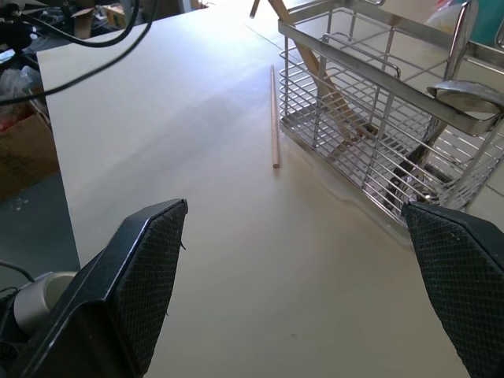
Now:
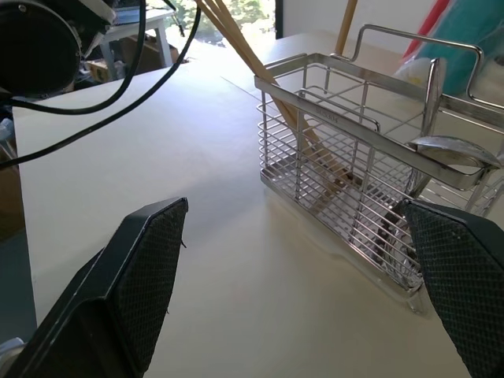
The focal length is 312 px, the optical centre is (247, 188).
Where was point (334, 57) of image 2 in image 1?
[361, 0]
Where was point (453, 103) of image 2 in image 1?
[480, 51]
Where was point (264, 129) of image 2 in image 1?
[286, 76]
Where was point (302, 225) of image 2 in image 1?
[317, 172]
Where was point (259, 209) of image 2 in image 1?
[277, 156]
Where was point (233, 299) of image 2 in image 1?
[250, 235]
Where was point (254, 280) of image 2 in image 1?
[270, 220]
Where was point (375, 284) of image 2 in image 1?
[383, 228]
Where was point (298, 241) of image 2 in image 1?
[313, 187]
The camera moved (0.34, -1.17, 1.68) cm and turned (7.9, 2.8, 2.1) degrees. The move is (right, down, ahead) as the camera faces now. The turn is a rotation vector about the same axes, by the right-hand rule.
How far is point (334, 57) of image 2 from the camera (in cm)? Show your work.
In image 1: (361, 0)
Lens distortion: small
Corrected for the turn = (361, 0) rotated by (-7.9, -2.8, -2.1) degrees = (331, 53)
Shift in y = 53 - 57 = -4 px, too small to triangulate
Estimated depth: about 27.7 cm
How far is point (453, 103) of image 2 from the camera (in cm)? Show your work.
In image 1: (480, 51)
Lens distortion: small
Corrected for the turn = (480, 51) rotated by (-7.9, -2.8, -2.1) degrees = (443, 96)
Shift in x = 443 - 453 = -10 px
Pixels from centre = 443 - 247 = 196 px
Depth = (focal length * move right - pixels from centre * move ahead) / shift = (312 * 0.34 - 196 * 1.68) / (-10) = (106.08 - 329.28) / (-10) = -223.2 / (-10) = 22.3 cm
